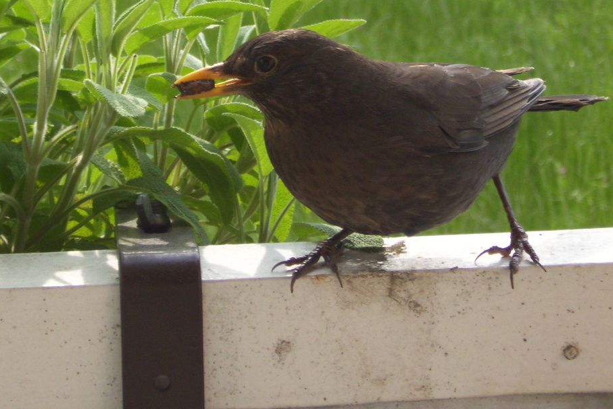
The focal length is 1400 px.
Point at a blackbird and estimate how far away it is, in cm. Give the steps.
Location: (381, 134)
Edge pixels: (175, 84), (503, 163)
Size in the image = sqrt((503 - 175)^2 + (163 - 84)^2) = 337 px
Physical size: about 14.8 cm
Distance from the camera = focal length * physical size / size in the image = 1400 * 14.8 / 337 = 61.5 cm
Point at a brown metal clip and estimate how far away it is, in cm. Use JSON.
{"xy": [160, 328], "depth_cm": 56.8}
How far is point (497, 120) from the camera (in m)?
0.659
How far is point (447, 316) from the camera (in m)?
0.588
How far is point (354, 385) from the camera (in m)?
0.591
